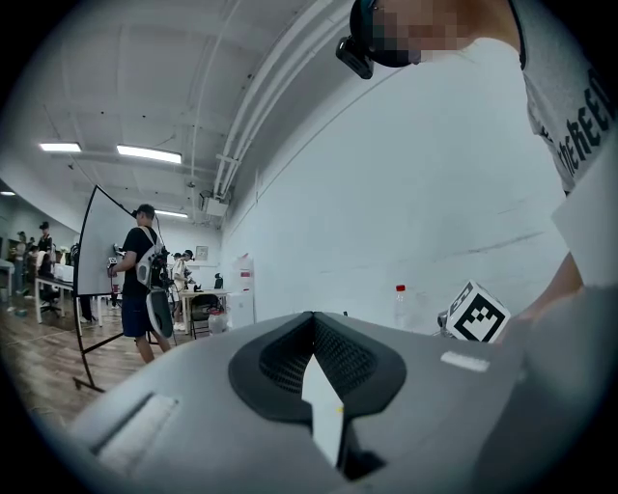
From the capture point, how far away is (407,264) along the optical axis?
50.2 cm

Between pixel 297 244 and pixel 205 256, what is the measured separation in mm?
4744

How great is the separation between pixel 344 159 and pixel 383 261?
2.088 ft

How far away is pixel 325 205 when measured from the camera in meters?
0.888

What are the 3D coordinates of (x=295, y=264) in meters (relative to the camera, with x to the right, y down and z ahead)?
(-0.108, 0.153, 1.076)

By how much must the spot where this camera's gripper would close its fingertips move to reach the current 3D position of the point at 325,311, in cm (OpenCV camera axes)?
(8.1, 33.2, 68.3)

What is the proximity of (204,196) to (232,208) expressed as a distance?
80.9cm

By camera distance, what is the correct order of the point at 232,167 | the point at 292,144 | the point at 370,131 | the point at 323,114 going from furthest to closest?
the point at 232,167, the point at 292,144, the point at 323,114, the point at 370,131

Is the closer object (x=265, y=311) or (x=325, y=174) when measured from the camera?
(x=325, y=174)

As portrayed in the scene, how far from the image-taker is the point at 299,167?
3.853 ft

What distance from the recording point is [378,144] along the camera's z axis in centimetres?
62.6

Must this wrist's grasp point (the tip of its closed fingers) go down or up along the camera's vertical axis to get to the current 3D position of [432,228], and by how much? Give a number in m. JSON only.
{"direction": "up", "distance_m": 0.113}

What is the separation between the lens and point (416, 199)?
1.605 feet

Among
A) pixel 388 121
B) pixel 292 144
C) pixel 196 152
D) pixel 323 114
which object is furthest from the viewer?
pixel 196 152

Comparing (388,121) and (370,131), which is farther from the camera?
(370,131)

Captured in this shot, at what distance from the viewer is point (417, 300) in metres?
0.450

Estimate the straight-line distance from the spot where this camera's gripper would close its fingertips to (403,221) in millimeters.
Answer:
576

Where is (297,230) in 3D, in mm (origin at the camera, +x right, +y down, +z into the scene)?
(-96, -109, 1102)

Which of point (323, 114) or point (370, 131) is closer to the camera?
point (370, 131)

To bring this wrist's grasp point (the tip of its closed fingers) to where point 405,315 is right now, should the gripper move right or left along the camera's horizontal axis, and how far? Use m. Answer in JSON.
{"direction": "right", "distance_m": 0.358}

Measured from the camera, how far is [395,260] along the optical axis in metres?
0.540

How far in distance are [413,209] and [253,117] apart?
1.788 meters

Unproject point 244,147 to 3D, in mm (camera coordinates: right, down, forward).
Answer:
(-877, -1304, 1641)

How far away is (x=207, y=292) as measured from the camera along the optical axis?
203.8 centimetres

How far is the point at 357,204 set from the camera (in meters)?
0.709

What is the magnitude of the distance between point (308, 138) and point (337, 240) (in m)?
0.973

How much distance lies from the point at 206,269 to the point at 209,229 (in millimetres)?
1409
